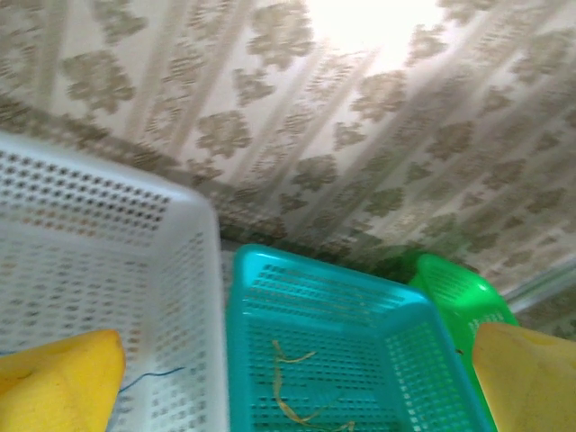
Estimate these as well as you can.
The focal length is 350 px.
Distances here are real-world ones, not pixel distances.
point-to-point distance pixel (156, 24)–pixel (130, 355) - 32.6 centimetres
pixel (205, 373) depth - 29.6 centimetres
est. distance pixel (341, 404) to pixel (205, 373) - 24.7 centimetres
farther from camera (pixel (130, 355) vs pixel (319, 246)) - pixel (319, 246)
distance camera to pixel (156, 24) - 32.8 centimetres
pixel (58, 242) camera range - 38.6 centimetres
